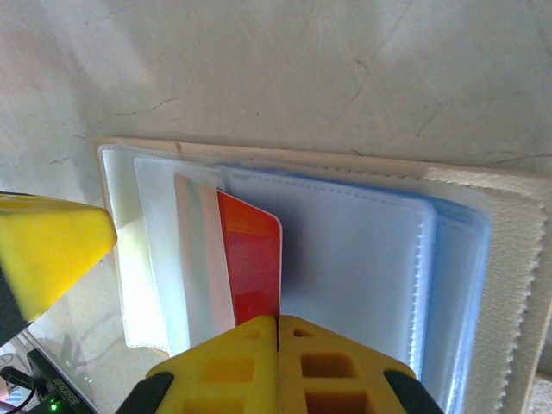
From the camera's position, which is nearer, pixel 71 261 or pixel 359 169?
pixel 359 169

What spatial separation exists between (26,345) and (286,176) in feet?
1.537

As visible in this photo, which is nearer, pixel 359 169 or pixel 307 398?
pixel 307 398

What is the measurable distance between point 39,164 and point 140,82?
0.131m

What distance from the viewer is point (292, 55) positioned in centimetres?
8.2

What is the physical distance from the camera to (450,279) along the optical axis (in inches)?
2.79

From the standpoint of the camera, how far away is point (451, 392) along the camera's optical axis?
7.9 centimetres

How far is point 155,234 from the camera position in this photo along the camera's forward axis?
0.140 meters

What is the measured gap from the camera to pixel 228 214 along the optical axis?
0.099m

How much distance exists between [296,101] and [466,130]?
0.039 m

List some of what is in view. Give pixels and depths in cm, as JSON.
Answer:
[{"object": "red card", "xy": [252, 259], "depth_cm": 9.5}]

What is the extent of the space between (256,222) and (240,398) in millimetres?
45

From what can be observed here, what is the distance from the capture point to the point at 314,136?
8.4 cm

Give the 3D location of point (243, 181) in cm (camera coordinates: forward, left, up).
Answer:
(10.1, 0.8, 0.8)

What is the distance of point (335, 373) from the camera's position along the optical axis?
7.2 cm

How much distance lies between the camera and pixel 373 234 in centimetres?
7.8

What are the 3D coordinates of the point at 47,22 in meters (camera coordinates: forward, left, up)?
(0.150, 0.100, 0.083)

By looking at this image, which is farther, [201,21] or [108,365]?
[108,365]
